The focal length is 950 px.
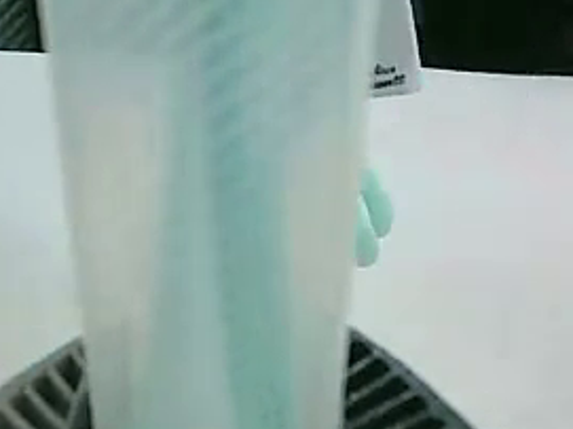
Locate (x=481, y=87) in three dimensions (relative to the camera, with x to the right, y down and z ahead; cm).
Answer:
(8.5, -5.6, 42.7)

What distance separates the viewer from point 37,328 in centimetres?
31.1

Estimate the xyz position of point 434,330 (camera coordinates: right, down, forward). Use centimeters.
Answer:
(4.7, 3.7, 31.2)

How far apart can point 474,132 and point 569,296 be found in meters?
0.10

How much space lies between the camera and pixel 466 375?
11.70 inches

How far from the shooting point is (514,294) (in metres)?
0.32

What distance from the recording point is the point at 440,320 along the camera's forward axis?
0.32 meters

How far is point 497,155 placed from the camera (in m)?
0.38

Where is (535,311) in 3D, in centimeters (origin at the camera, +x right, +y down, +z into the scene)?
(7.8, 3.1, 31.4)

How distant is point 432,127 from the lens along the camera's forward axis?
40.5cm

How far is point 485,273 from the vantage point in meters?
0.33

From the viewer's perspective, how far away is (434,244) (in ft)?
1.13

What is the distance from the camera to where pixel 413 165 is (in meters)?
0.38
